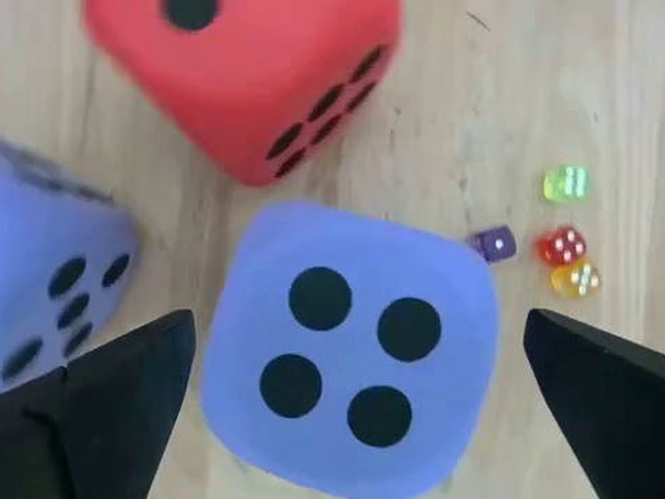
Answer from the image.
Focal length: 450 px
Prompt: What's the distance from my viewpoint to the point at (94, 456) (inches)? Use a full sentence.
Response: Measured from the camera, the point at (94, 456) is 2.6 inches away.

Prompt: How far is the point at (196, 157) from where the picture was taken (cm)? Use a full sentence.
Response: The estimated depth of the point at (196, 157) from the camera is 20.3 centimetres.

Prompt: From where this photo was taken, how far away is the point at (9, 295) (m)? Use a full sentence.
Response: The camera sees the point at (9, 295) at a depth of 0.128 metres.

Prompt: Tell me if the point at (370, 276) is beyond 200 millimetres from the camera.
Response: No

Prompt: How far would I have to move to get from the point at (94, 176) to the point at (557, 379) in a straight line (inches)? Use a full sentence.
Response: The 3D distance between the point at (94, 176) and the point at (557, 379) comes to 7.8 inches.

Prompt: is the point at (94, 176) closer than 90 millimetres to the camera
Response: No

